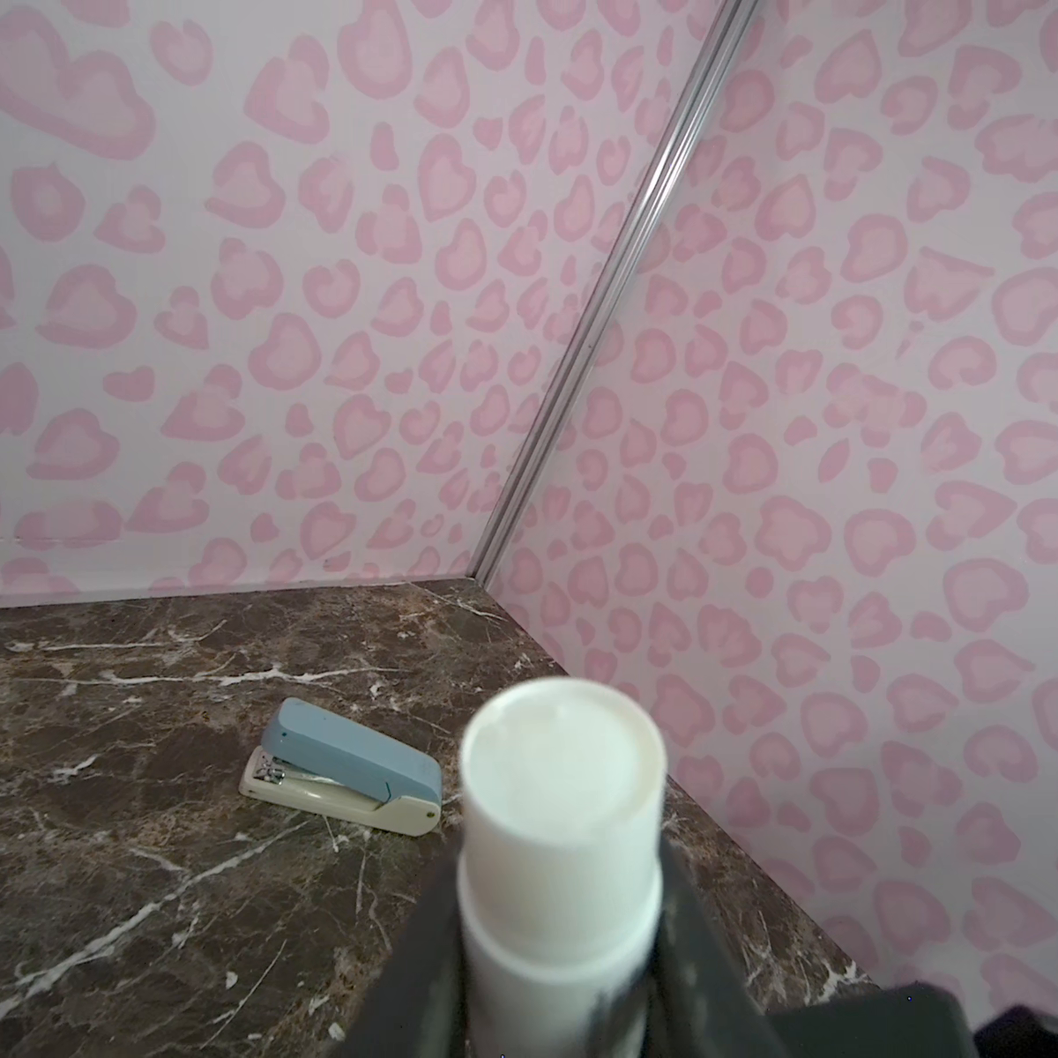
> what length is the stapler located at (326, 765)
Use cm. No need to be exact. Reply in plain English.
A ruler laid along the stapler located at (326, 765) would read about 14cm.
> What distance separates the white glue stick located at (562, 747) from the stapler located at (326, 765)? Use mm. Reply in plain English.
distance from the white glue stick located at (562, 747) to the stapler located at (326, 765) is roughly 440mm
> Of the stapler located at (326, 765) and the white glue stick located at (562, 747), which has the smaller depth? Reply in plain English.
Weighing the stapler located at (326, 765) against the white glue stick located at (562, 747) for camera distance, the nearer is the white glue stick.
